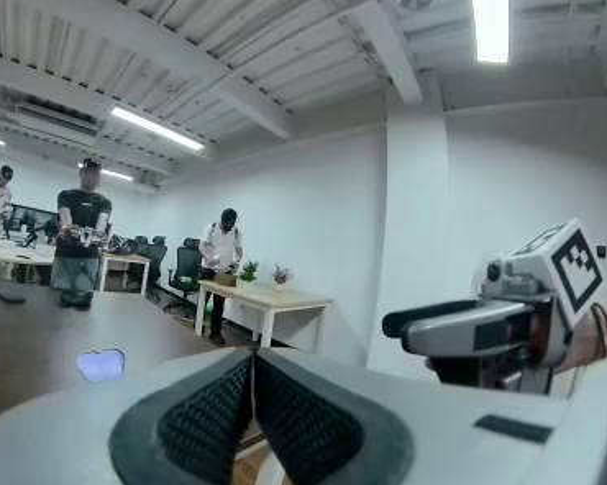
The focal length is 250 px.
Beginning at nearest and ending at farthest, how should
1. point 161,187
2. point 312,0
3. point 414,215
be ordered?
point 312,0 → point 414,215 → point 161,187

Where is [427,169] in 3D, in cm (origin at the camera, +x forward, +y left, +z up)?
(210.5, -111.0, 62.2)

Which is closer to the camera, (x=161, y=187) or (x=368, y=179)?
(x=368, y=179)

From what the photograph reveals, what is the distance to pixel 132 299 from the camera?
1111 mm

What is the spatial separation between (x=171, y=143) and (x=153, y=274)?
2.591 metres

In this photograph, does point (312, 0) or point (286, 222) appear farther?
point (286, 222)

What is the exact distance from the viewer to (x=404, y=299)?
6.948 ft

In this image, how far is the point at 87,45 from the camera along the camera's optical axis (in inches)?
60.45

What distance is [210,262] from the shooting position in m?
2.794

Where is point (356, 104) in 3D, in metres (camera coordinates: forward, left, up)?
(2.714, -0.680, 1.614)

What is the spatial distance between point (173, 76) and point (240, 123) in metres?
1.281

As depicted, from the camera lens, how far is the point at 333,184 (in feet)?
9.303

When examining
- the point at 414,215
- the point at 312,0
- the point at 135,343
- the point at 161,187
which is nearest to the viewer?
the point at 135,343

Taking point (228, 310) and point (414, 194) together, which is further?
point (228, 310)

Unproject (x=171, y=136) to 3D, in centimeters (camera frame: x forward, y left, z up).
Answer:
(260.3, 159.7, 132.0)

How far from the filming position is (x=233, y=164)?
3789mm

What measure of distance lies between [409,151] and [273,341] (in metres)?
2.607

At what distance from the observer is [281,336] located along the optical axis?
297.0 cm

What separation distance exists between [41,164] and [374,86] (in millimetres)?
6671

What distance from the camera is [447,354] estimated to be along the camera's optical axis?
164 millimetres

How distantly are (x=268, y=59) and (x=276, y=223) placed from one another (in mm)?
1948

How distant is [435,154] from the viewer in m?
2.071

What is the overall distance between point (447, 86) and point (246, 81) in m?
2.149
